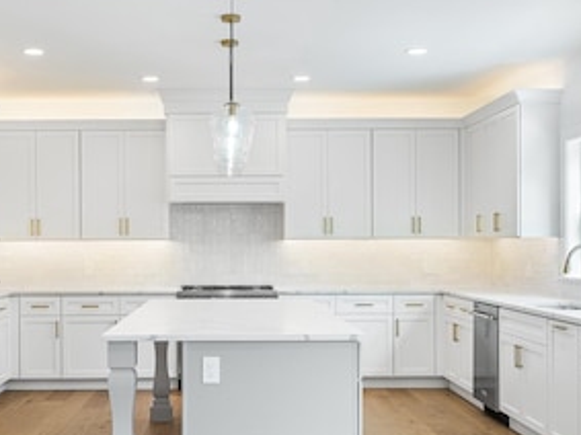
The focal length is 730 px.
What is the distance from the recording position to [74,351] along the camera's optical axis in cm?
626

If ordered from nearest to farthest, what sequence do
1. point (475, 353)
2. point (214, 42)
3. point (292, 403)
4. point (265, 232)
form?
point (292, 403), point (214, 42), point (475, 353), point (265, 232)

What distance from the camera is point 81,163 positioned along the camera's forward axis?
21.5 feet

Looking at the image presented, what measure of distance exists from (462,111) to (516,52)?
6.20 ft

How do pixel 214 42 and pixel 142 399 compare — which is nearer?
pixel 214 42

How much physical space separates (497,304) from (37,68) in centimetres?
390

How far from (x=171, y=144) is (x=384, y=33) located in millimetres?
2374

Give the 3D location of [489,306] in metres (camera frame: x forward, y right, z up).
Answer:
(5.49, 1.46, -0.67)

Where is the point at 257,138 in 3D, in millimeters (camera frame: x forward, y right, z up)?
(6603, -309, 709)

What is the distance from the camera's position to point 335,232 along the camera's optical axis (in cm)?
681

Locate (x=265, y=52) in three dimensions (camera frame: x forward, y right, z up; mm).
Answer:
(5244, -186, 1174)

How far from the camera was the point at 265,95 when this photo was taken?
21.5 ft

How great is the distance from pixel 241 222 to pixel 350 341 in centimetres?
385

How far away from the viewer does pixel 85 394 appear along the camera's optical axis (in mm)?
6159

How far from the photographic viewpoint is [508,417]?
5.32 metres

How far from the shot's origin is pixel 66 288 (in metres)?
6.68

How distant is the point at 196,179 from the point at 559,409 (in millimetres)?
3541

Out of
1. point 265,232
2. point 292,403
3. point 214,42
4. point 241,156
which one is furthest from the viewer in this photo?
point 265,232

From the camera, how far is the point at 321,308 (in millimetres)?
4481

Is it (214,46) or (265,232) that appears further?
(265,232)

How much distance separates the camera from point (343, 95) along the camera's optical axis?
22.7 ft

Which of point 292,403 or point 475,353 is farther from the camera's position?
point 475,353

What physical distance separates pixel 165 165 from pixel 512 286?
327cm
